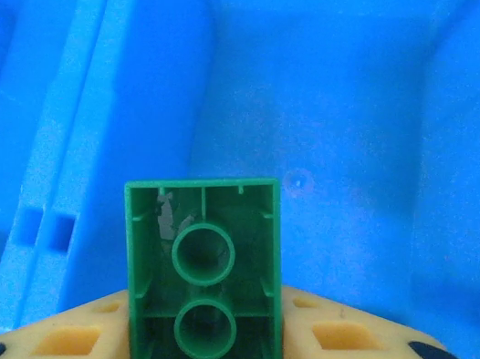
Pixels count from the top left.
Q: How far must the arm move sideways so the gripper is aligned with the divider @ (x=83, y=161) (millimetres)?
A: To be in line with the divider @ (x=83, y=161), the fingertips should slide 37 millimeters to the left.
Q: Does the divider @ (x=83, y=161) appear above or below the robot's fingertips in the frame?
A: In the frame, the divider @ (x=83, y=161) is above the robot's fingertips.
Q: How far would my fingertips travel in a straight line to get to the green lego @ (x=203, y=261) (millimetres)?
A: The green lego @ (x=203, y=261) is located 16 millimeters from the end effector's fingertips.
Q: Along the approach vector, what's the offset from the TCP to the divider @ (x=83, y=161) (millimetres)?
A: The approach-axis offset between the TCP and the divider @ (x=83, y=161) is 29 millimeters.
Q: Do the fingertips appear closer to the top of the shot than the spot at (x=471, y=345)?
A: Yes.
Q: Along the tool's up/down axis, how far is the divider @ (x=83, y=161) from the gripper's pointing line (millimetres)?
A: The vertical component of the divider @ (x=83, y=161)'s offset from the gripper axis, in the wrist image, is 29 millimeters up.
